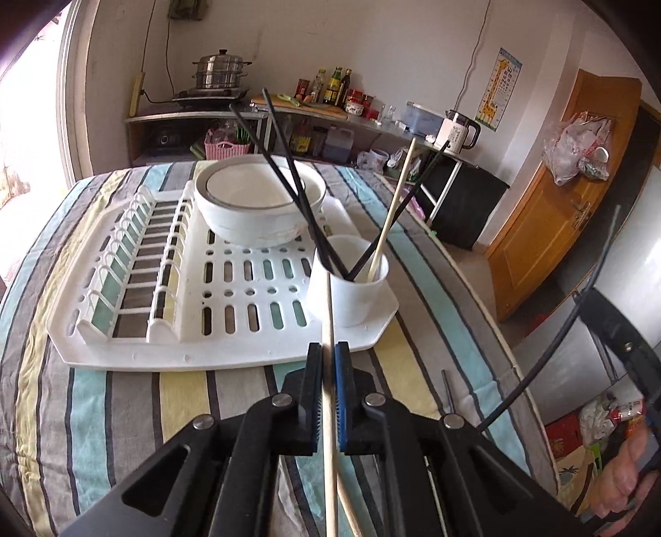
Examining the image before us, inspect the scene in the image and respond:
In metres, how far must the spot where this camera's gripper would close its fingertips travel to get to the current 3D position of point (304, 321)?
0.117

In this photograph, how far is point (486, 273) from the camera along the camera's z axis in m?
1.762

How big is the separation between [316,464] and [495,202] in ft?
6.891

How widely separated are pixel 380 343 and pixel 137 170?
0.555 meters

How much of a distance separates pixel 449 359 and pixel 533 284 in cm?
141.3

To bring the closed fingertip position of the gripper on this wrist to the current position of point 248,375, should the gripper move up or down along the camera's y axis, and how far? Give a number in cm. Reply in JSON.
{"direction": "down", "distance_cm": 4.4}

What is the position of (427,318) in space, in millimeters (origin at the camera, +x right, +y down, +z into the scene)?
(127, 43, 299)

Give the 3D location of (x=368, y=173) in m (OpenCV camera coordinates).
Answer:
(0.102, -0.270, 0.574)

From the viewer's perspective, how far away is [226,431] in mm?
66

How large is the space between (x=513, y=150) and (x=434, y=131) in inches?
34.20

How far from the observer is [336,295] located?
217mm

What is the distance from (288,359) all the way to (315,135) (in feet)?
4.720

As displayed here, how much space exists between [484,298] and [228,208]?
1792 millimetres

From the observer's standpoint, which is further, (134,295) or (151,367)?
(134,295)

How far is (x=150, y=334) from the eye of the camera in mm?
175

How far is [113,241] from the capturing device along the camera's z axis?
0.773 ft

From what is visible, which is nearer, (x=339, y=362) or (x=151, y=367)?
(x=339, y=362)

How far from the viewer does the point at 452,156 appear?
42.41 inches

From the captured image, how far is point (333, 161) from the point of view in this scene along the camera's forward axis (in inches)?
55.54

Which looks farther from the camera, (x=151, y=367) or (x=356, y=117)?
(x=356, y=117)

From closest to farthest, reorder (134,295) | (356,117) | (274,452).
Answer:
(274,452)
(134,295)
(356,117)

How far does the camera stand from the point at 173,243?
0.268 metres

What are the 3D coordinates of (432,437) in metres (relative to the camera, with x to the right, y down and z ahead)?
(0.033, 0.047, 0.063)

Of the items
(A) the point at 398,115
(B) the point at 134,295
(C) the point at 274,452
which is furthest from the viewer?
(A) the point at 398,115

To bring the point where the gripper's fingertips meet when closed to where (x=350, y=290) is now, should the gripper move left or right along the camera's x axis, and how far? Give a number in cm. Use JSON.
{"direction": "right", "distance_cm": 2.0}

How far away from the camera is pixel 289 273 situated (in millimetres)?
289

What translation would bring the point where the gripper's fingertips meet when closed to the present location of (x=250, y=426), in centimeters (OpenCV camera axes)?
(-2.2, 0.8, -6.5)
